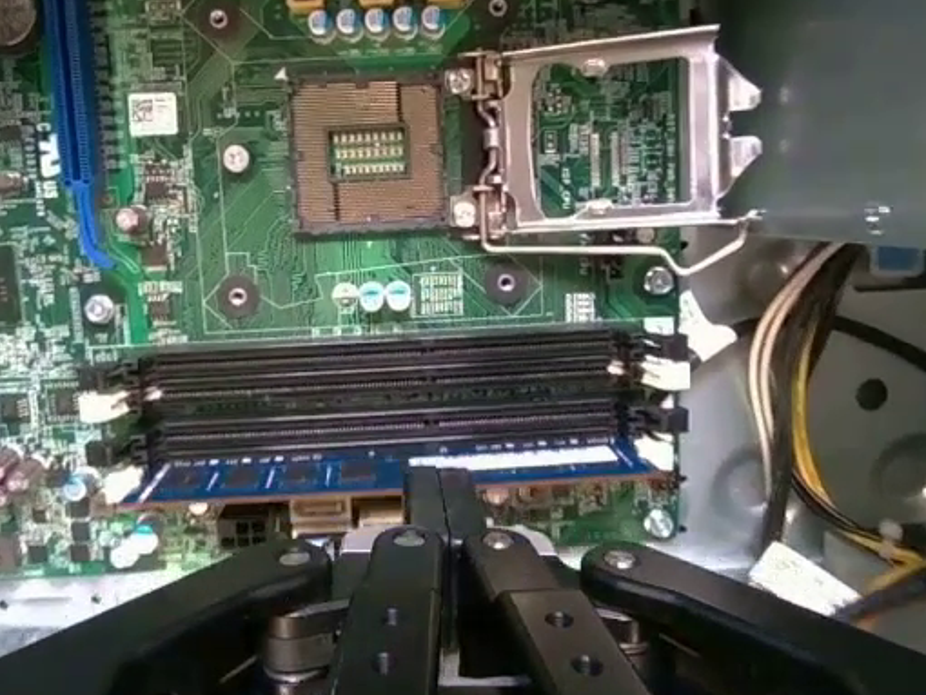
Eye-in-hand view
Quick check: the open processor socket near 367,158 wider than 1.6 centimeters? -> Yes
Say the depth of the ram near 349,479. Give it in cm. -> ~18 centimeters
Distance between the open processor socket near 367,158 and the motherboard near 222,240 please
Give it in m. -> ~0.05 meters
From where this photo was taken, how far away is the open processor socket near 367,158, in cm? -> ~20 centimeters
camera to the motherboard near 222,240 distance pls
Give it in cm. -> ~20 centimeters
